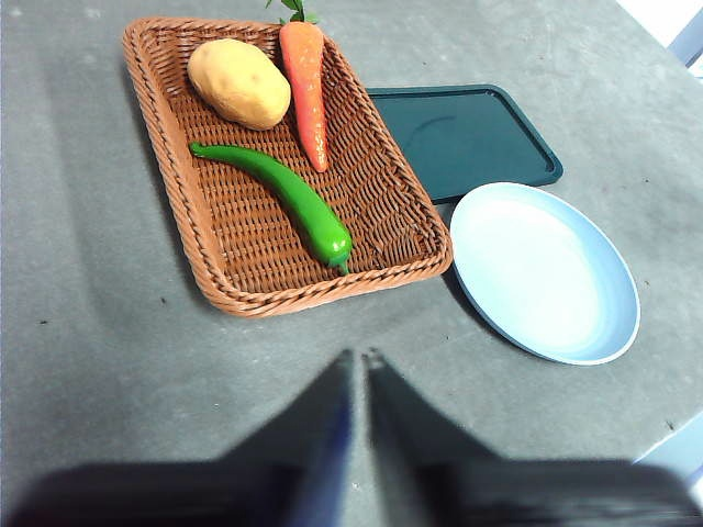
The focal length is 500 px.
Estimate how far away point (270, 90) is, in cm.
42.2
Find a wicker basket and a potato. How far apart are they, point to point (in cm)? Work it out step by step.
Wicker basket: at (210, 265), depth ≈ 31.1 cm
Potato: at (238, 82), depth ≈ 41.3 cm
Offset in the image plane ≈ 15.0 cm
Depth offset = 41.3 − 31.1 = 10.2 cm
Straight-line distance = √(offset in the image plane² + depth offset²) = √(15.0² + 10.2²) = 18.1 cm
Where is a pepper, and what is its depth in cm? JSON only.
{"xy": [283, 197], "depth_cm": 40.0}
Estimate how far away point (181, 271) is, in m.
0.37
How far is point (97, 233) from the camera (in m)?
0.37
